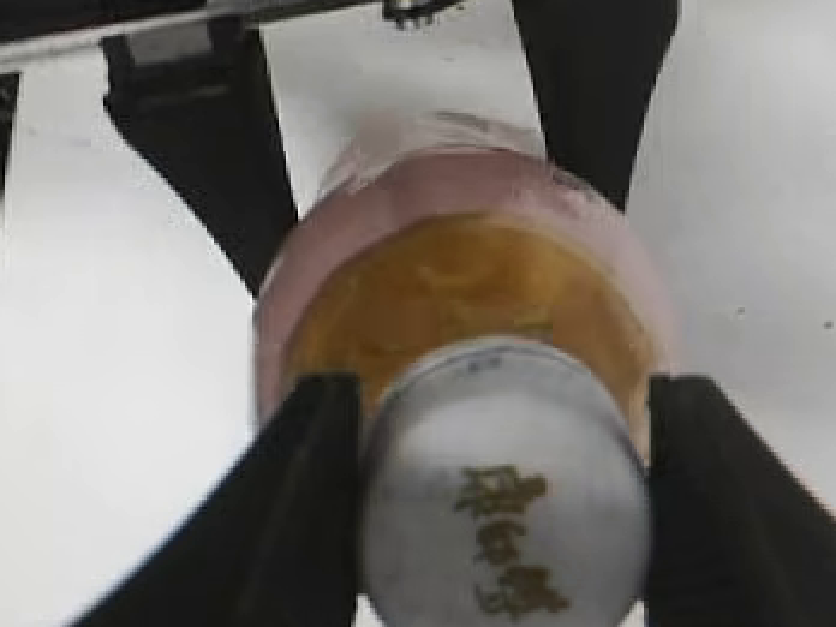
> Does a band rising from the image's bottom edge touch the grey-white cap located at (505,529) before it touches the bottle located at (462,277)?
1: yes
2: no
1
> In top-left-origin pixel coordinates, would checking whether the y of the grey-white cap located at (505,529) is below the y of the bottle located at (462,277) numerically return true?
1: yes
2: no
2
